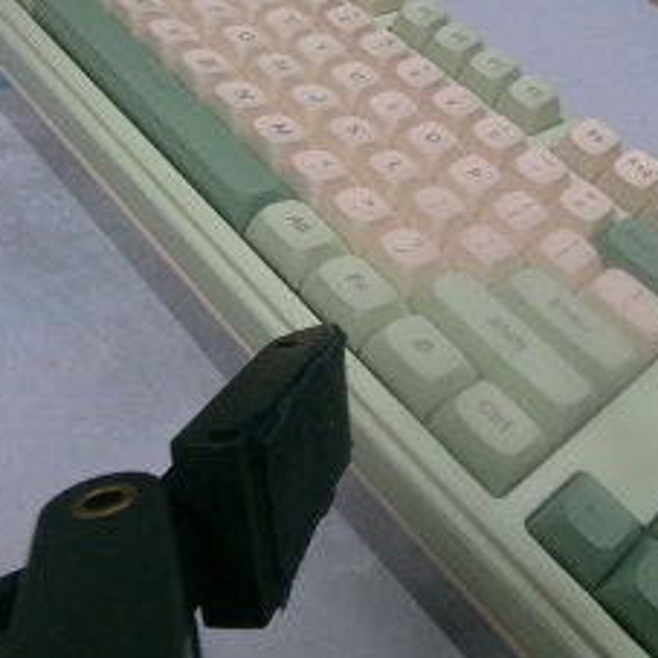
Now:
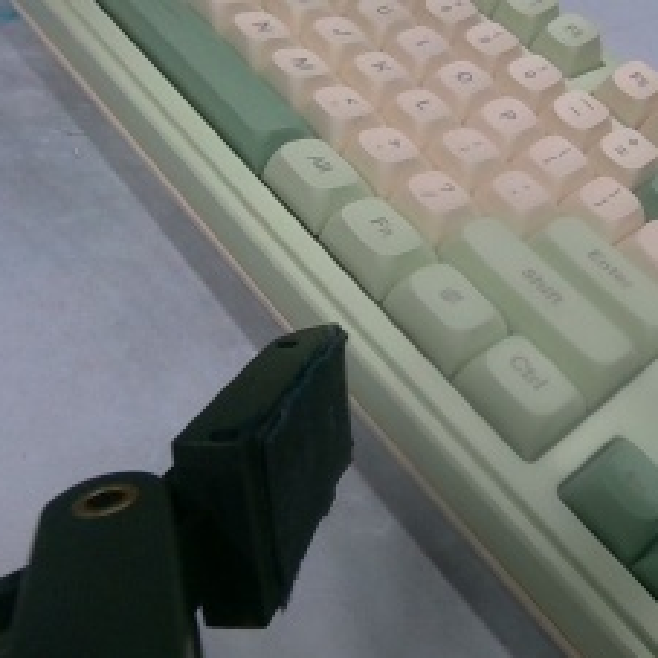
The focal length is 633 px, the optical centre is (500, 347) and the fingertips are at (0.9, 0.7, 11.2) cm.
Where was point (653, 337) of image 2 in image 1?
[611, 378]
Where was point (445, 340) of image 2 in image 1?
[419, 387]
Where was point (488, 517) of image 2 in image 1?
[461, 551]
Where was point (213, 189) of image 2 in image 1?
[198, 249]
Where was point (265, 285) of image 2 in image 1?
[247, 336]
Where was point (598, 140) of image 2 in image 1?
[558, 194]
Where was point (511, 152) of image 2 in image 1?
[477, 207]
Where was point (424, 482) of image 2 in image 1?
[401, 519]
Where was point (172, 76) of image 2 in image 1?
[158, 142]
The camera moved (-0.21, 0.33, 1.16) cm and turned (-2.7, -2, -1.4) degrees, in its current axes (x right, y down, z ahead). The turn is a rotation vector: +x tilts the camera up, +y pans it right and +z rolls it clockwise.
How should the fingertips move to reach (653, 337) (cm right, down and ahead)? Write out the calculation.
Match in image 1: (611, 378)
Lens distortion: small
Corrected for the turn = (611, 378) rotated by (2.7, 2, 1.4) degrees = (633, 351)
Parallax in x = 633 - 653 = -20 px
Pixels from centre = 633 - 500 = 133 px
Depth = (focal length * move right - pixels from centre * move ahead) / parallax = (633 * (-0.21) - 133 * 1.16) / (-20) = (-132.93 - 154.28) / (-20) = -287.21 / (-20) = 14.4 cm
Right of the camera = (x - centre x) * depth / focal length = (653 - 500) * 14.4 / 633 = 3.5 cm
Down from the camera = (y - centre y) * depth / focal length = (337 - 347) * 14.4 / 633 = -0.2 cm
From the fingertips = (right, down, depth) - fingertips = (3.5, -0.2, 14.4) - (0.9, 0.7, 11.2) = (2.6, -0.9, 3.2) cm
Between the fingers? no
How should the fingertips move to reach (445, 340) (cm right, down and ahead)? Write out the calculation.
Match in image 1: (419, 387)
Lens distortion: small
Corrected for the turn = (419, 387) rotated by (2.7, 2, 1.4) degrees = (441, 355)
Parallax in y = 355 - 340 = 15 px
Pixels from centre = 355 - 347 = 8 px
Depth = (focal length * move down - pixels from centre * move ahead) / parallax = (633 * 0.33 - 8 * 1.16) / 15 = (208.89 - 9.28) / 15 = 199.61 / 15 = 13.3 cm
Right of the camera = (x - centre x) * depth / focal length = (445 - 500) * 13.3 / 633 = -1.2 cm
Down from the camera = (y - centre y) * depth / focal length = (340 - 347) * 13.3 / 633 = -0.1 cm
From the fingertips = (right, down, depth) - fingertips = (-1.2, -0.1, 13.3) - (0.9, 0.7, 11.2) = (-2.1, -0.8, 2.1) cm
Between the fingers? no
